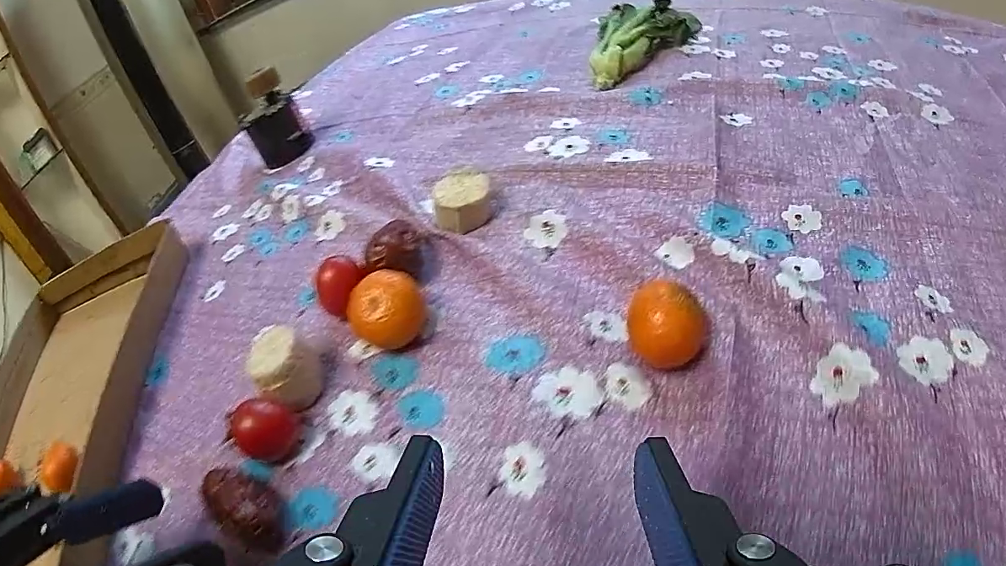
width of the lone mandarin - 3.1 centimeters.
